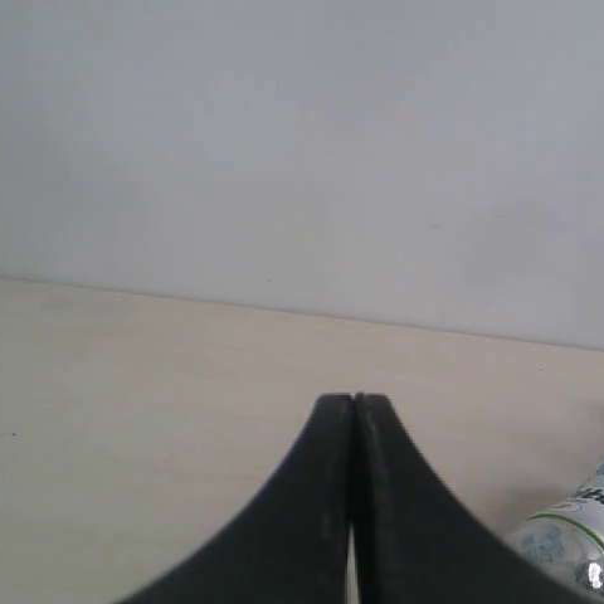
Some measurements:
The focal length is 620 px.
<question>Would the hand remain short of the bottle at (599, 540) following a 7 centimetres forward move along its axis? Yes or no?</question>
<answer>Yes.</answer>
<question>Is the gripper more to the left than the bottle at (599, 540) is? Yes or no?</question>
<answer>Yes.</answer>
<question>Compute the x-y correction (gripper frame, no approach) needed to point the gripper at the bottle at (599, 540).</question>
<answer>Right 13.4 centimetres; down 18.5 centimetres.</answer>
